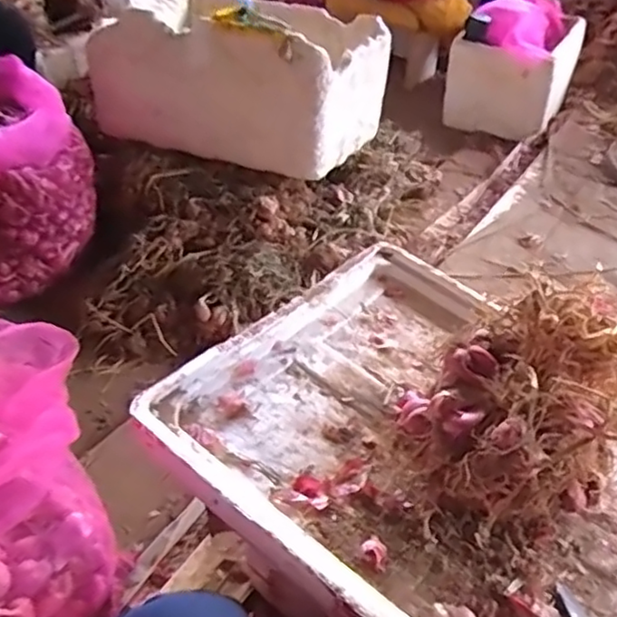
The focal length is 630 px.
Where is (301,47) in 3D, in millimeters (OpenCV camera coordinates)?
(-9, -490, 1249)

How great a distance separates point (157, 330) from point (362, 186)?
622 millimetres

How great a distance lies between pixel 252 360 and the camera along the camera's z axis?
26.57 inches

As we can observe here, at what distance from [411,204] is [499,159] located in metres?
0.430

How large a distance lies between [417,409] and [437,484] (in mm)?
71

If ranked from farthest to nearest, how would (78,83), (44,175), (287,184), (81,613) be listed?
(78,83)
(287,184)
(44,175)
(81,613)

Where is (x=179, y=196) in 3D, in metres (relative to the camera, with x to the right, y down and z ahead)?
(-0.266, -0.230, 1.369)

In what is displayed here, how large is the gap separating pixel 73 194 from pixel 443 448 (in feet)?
3.227

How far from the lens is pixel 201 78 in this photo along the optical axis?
1395mm

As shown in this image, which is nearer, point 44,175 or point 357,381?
point 357,381

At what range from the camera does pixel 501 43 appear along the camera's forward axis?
1826 mm

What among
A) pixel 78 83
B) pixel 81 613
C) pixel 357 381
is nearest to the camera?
pixel 81 613

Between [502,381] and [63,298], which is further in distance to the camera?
[63,298]

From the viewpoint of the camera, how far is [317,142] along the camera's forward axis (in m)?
1.329

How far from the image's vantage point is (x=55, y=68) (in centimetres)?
160.5

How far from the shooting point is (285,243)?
1.370 metres

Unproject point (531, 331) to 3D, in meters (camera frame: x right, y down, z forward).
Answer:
(0.200, 0.021, 0.549)

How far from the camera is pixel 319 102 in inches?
50.64

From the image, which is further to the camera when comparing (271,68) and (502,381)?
(271,68)

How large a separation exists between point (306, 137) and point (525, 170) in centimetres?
76.2

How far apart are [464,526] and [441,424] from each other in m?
0.102

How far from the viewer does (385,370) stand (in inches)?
27.66

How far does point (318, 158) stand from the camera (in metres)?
1.360
